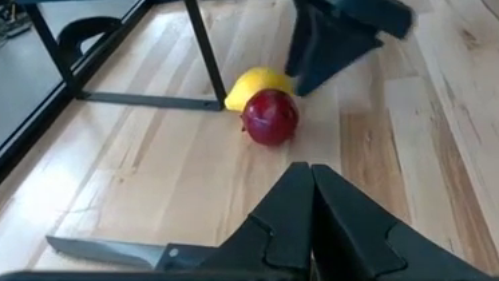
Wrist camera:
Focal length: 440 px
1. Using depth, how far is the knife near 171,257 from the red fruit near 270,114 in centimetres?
13.6cm
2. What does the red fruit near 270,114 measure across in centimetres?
4.6cm
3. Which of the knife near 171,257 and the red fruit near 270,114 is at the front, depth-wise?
The knife
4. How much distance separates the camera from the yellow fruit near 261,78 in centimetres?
40.7cm
